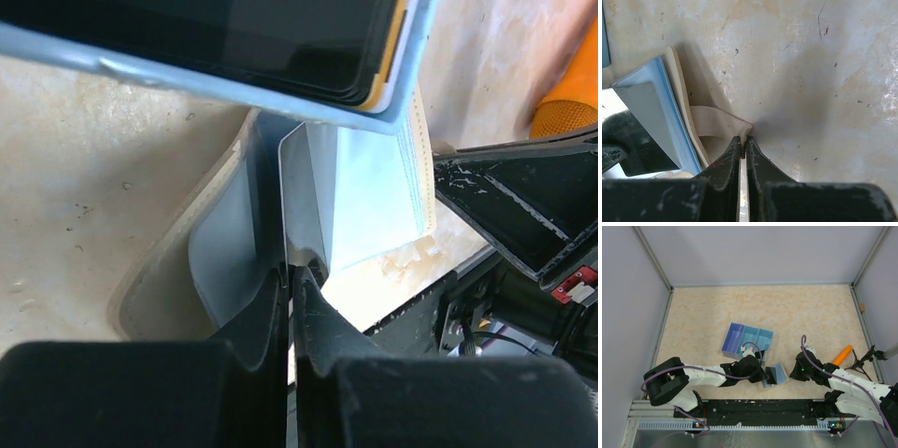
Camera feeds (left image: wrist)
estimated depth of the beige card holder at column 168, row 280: 0.125 m.
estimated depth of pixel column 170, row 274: 0.125 m.
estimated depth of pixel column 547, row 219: 0.190 m.
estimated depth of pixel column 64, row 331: 0.123 m.
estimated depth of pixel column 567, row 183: 0.183 m.
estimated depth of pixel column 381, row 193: 0.185 m.
